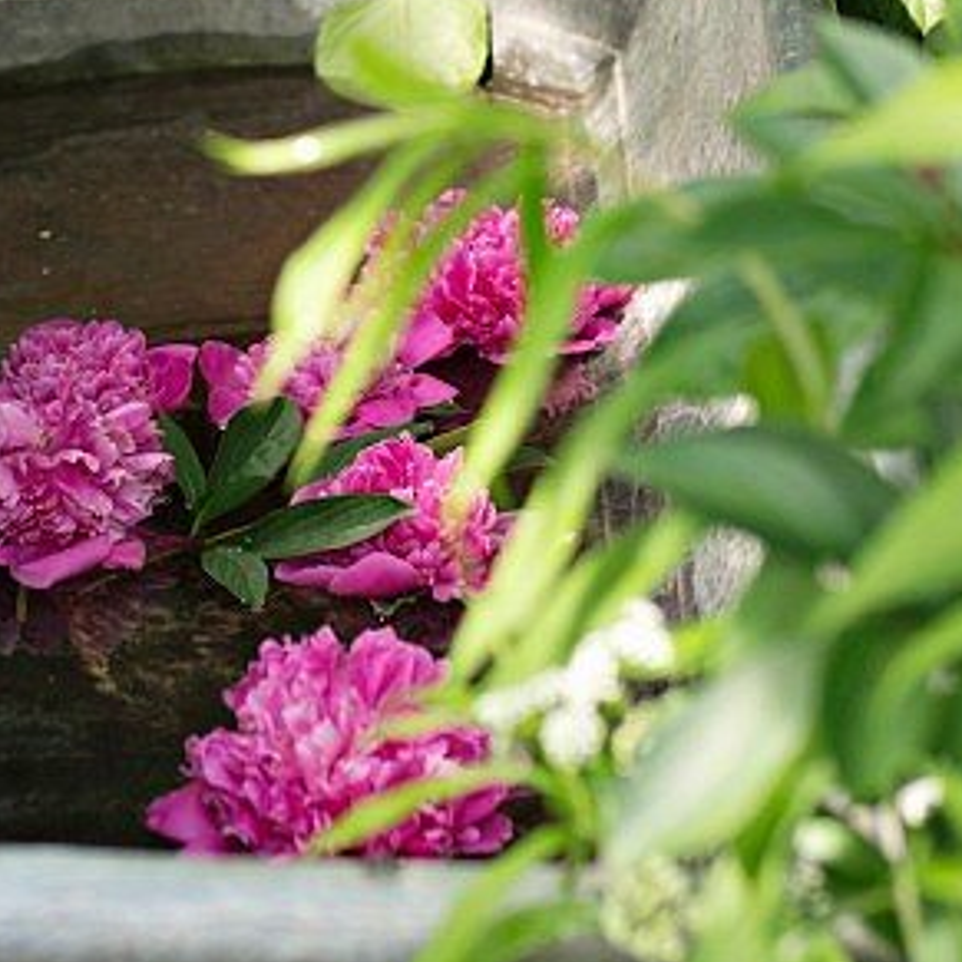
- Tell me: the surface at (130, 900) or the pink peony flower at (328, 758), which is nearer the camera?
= surface at (130, 900)
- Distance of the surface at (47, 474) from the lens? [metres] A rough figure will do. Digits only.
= 2.56
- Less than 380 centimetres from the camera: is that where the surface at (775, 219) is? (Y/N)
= Y
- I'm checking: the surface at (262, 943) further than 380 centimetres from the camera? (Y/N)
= N
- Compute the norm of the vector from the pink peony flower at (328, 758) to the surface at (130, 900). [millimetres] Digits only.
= 459
